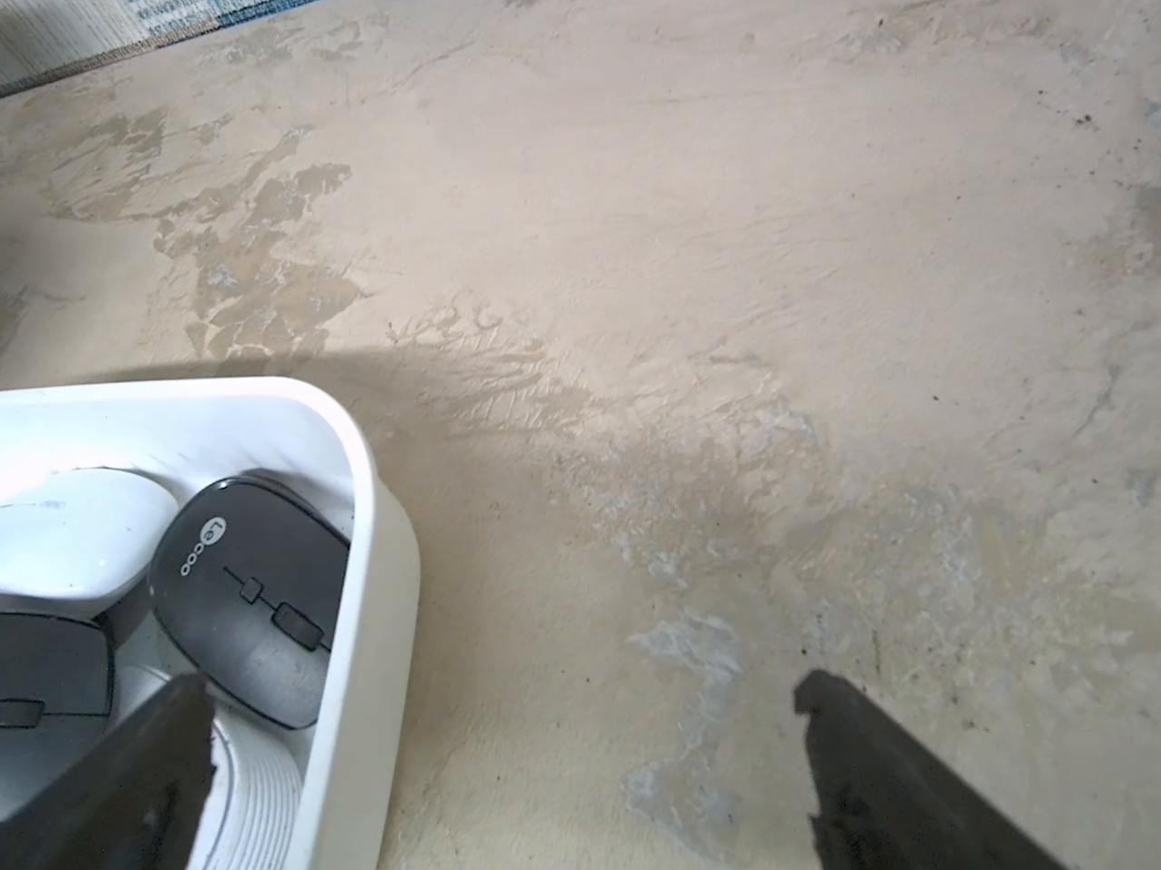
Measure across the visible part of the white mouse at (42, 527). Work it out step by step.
Real size ~ 4.9 cm
Opposite edges: (31, 597), (51, 477)
Size in pixels = sqrt((51 - 31)**2 + (597 - 477)**2) = 122 px
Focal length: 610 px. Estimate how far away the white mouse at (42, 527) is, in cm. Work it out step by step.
Distance from the camera = focal length * real size / size in pixels = 610 * 4.9 / 122 = 24.5 cm
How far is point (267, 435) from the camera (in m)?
0.22
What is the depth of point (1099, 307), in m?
0.20
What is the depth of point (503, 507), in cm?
22.7
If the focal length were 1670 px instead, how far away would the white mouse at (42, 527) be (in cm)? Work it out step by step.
Distance from the camera = focal length * real size / size in pixels = 1670 * 4.9 / 122 = 67.1 cm
